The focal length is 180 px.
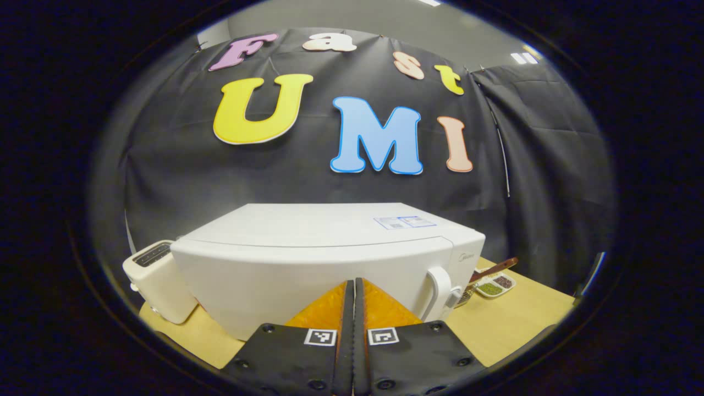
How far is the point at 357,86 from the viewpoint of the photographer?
21.75 inches

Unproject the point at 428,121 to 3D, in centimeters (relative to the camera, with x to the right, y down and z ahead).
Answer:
(34.1, -39.8, 65.9)

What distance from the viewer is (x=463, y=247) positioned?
20.1cm

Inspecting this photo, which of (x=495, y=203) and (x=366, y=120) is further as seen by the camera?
(x=495, y=203)

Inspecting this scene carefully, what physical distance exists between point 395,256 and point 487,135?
1.12m

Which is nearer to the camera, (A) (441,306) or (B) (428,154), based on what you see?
(A) (441,306)

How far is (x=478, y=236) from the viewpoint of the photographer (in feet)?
0.69

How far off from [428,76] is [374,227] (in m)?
1.00

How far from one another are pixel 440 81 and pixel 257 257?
1186mm

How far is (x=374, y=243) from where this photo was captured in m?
0.20

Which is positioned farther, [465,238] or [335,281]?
[465,238]

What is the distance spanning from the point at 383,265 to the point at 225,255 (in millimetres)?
165

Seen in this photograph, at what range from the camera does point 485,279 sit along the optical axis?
0.41m

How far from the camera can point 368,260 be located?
0.545ft

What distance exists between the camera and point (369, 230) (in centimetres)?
24.5

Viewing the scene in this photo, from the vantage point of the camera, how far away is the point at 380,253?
17.3 centimetres

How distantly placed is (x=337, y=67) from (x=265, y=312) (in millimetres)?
863

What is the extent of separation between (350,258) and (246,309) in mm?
156

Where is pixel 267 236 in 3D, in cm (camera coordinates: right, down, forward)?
(-10.7, 5.1, 20.1)

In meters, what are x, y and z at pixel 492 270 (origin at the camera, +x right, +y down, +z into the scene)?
(0.326, 0.184, 0.280)

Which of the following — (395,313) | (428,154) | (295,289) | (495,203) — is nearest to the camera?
(395,313)

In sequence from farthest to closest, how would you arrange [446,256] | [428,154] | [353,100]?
[428,154] → [353,100] → [446,256]

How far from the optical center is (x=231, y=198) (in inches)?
17.63
